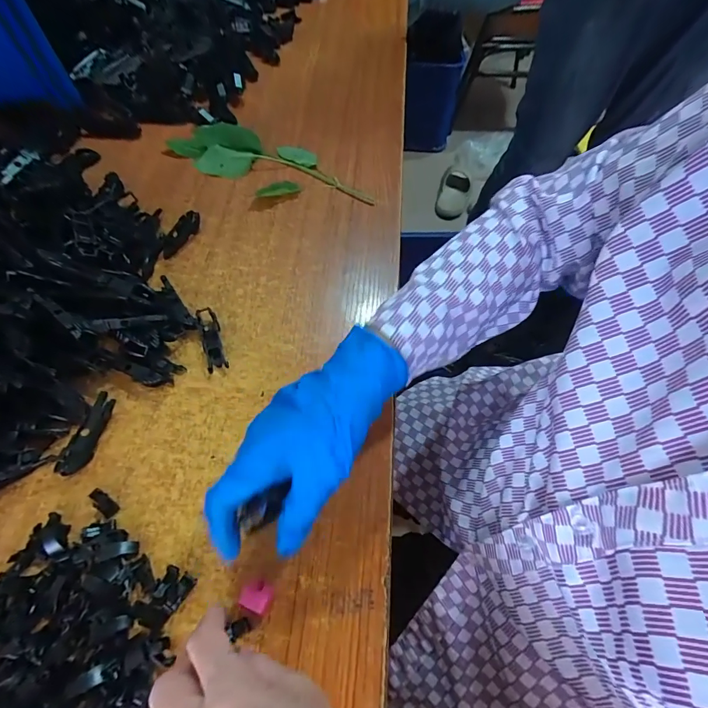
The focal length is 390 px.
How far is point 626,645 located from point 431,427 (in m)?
0.279

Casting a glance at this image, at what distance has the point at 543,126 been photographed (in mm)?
702

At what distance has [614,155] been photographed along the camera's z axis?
0.251 m

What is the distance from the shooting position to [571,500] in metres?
0.217

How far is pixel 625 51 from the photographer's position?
596 mm

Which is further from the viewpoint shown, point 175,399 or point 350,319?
point 350,319

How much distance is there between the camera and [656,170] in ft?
0.723

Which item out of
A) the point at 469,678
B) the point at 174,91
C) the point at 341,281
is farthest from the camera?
the point at 174,91

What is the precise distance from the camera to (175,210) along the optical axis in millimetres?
501

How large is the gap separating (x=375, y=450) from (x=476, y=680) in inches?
8.64

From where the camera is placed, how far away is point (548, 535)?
0.228 meters

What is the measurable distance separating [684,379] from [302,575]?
278mm

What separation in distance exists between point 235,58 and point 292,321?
51.7 centimetres

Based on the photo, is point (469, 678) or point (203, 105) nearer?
point (469, 678)

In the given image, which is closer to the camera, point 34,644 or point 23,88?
point 34,644

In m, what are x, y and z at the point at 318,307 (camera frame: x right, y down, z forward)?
(-0.040, -0.052, 0.427)

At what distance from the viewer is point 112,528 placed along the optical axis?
1.001 feet

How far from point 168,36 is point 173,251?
16.08 inches

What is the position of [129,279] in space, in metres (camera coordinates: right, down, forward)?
(-0.235, -0.078, 0.404)

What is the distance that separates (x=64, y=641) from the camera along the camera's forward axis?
26.6cm

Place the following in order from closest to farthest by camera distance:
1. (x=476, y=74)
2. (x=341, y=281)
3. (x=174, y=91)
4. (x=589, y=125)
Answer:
(x=341, y=281)
(x=174, y=91)
(x=589, y=125)
(x=476, y=74)

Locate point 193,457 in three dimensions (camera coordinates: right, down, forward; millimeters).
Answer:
(-142, 92, 343)

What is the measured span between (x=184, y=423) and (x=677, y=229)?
383 millimetres
